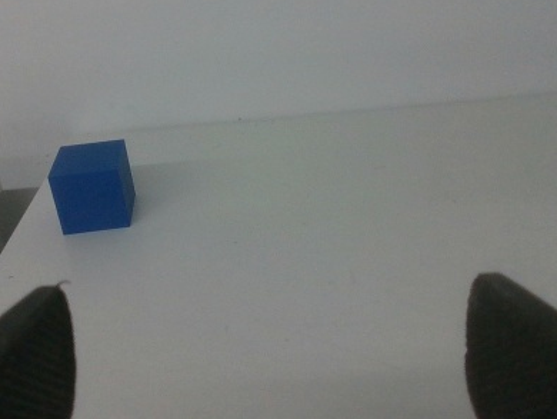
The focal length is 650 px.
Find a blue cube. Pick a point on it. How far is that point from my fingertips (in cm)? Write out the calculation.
Where the fingertips would meet: pixel (269, 330), depth ≈ 11.9 cm
Blue cube: pixel (92, 182), depth ≈ 46.6 cm
Ahead = object depth - fingertip depth = 46.6 - 11.9 = 34.7 cm
Right of the fingertips ≈ -11.6 cm
Down from the fingertips ≈ -1.6 cm
Total distance = √(ahead² + right² + down²) = √(34.7² + (-11.6)² + (-1.6)²) = 36.6 cm
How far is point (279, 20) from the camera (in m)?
0.596
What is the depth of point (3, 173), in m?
0.669
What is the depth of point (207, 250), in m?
0.453
